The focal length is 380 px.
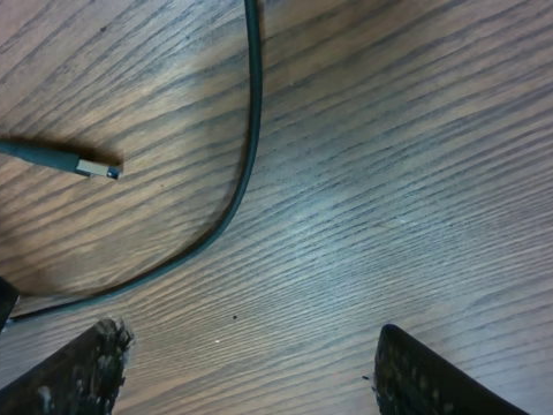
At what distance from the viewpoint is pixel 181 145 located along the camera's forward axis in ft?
0.495

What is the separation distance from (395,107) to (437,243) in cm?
6.8

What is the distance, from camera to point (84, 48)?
132 millimetres

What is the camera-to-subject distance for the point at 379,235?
0.170 metres

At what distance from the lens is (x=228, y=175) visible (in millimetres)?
157

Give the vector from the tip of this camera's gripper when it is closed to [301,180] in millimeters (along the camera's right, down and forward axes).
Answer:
(16, -46, 62)

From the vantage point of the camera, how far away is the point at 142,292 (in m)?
0.199

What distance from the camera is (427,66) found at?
13.0 centimetres

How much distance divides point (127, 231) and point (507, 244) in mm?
174

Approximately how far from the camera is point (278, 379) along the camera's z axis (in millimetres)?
235

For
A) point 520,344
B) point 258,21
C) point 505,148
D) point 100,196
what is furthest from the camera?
point 520,344

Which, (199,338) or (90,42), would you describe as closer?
(90,42)

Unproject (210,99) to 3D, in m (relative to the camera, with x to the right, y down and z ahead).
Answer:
(-0.025, -0.041, 0.140)

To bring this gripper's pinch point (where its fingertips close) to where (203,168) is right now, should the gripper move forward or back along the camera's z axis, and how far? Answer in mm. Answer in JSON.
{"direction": "forward", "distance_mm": 62}

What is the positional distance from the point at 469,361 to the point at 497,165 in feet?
0.406

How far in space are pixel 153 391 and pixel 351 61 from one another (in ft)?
0.790

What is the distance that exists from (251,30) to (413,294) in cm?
14.3

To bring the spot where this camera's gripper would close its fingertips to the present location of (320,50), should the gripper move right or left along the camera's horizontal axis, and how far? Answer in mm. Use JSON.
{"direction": "right", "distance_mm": 21}

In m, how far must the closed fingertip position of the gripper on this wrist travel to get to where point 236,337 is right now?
0.128

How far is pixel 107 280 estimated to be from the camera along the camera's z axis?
0.640 feet

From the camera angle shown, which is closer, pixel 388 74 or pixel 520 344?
pixel 388 74

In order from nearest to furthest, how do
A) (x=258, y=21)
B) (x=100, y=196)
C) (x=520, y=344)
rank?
(x=258, y=21) → (x=100, y=196) → (x=520, y=344)

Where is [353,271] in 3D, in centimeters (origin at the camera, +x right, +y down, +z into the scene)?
(3.7, 3.1, 18.3)

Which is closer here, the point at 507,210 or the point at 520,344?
the point at 507,210

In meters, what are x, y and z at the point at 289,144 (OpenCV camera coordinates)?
(0.005, -0.025, 0.149)

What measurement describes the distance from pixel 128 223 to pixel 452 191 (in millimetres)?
144

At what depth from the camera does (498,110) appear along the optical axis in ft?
0.451
